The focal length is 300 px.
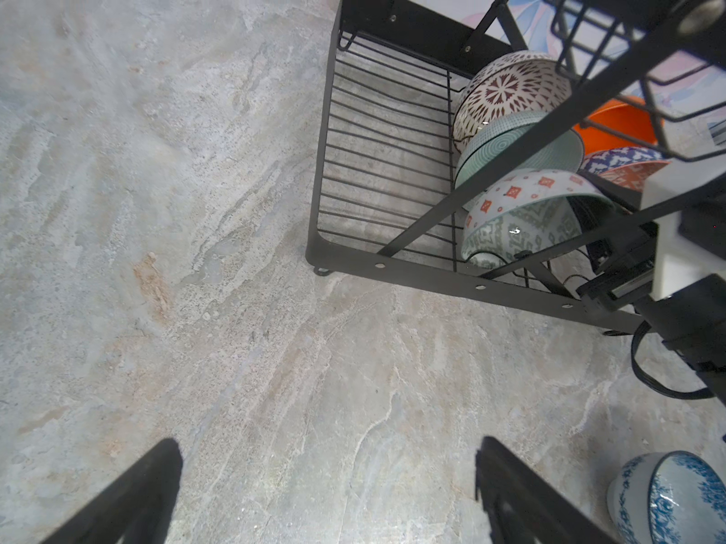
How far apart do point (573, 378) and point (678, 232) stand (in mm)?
238

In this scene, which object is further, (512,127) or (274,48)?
(274,48)

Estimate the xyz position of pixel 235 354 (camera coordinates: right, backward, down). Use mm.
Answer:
(-107, -241, 64)

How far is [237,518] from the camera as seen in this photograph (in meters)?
0.21

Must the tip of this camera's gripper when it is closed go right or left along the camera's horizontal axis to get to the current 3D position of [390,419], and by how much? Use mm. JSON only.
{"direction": "right", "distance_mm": 35}

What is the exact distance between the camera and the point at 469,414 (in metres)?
0.31

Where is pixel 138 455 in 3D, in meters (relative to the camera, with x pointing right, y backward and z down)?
(-0.161, -0.199, 0.123)

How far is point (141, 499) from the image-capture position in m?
0.07

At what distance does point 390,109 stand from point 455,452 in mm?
355

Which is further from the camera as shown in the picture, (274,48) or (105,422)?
(274,48)

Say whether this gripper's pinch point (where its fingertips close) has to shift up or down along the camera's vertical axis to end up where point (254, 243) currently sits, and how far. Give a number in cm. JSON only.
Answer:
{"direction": "up", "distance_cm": 7.7}

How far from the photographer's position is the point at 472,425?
30.6 cm

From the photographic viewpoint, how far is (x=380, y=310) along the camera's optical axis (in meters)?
0.30

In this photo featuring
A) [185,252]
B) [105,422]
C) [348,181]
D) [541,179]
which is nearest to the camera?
[105,422]

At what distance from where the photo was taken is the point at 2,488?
16.7 cm

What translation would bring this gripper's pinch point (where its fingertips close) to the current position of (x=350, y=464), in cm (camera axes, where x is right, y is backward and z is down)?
(0.0, -16.1, 9.8)

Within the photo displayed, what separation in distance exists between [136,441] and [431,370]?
252mm

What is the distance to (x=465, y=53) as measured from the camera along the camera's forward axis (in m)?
0.38

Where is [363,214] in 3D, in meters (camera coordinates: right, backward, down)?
(-0.002, -0.325, -0.056)

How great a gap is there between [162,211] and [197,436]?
0.18 meters

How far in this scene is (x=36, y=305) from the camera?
0.20m

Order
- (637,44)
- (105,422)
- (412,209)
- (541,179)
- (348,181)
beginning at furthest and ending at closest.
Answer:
1. (412,209)
2. (348,181)
3. (541,179)
4. (105,422)
5. (637,44)

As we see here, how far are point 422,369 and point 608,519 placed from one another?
0.24 meters

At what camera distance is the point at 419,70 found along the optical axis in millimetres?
414

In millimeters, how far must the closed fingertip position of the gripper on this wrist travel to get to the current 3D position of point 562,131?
139

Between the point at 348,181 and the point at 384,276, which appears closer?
the point at 384,276

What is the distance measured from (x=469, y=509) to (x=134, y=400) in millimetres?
295
